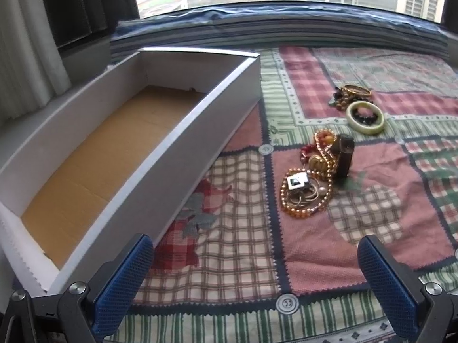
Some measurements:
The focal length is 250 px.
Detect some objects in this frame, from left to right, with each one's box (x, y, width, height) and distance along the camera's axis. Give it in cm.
1. gold bead necklace: [280, 129, 58, 89]; 31.5 cm
2. gold bangle: [342, 84, 30, 14]; 50.6 cm
3. pale green bangle: [346, 101, 39, 34]; 39.8 cm

